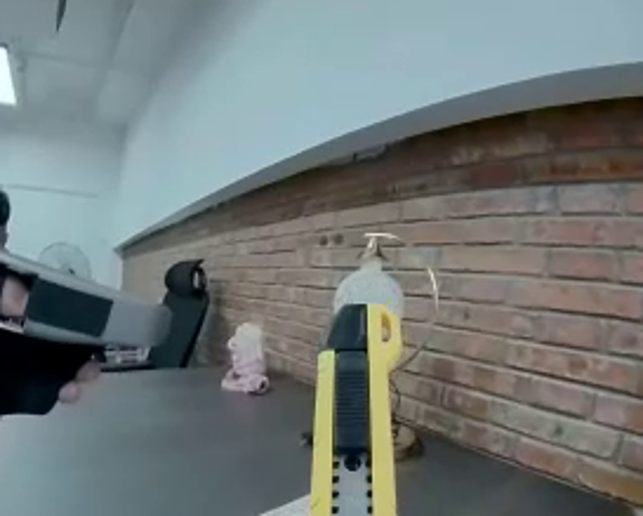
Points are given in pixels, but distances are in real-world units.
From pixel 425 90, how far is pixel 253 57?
38.52 inches

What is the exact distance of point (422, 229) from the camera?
0.802m

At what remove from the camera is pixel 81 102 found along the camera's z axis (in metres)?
3.761

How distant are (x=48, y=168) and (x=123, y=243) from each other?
1.670m

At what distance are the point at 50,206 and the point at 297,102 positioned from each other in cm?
429.0

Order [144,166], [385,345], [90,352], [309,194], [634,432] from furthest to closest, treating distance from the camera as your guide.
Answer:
[144,166]
[309,194]
[634,432]
[90,352]
[385,345]

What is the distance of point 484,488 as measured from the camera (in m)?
0.437

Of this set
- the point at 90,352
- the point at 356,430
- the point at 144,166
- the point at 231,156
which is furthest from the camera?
the point at 144,166

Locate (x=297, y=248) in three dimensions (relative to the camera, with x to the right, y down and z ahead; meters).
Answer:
(-0.078, -0.032, 1.193)

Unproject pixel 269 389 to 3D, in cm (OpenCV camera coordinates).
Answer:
(-15.1, 36.2, 94.2)

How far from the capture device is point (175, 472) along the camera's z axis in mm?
458

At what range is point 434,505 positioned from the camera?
39.6cm

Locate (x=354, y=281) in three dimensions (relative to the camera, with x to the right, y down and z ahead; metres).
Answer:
(0.057, 0.040, 0.627)

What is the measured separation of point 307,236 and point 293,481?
0.807 m

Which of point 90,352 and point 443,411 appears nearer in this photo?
point 90,352

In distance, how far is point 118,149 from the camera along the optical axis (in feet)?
14.098

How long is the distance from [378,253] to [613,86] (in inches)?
19.17

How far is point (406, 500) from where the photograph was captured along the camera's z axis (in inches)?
16.08

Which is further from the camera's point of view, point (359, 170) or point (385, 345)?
point (359, 170)

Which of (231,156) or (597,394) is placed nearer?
(597,394)

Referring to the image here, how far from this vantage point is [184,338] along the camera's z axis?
1.471 m

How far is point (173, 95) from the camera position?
2425 millimetres

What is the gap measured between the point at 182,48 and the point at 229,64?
126.2cm
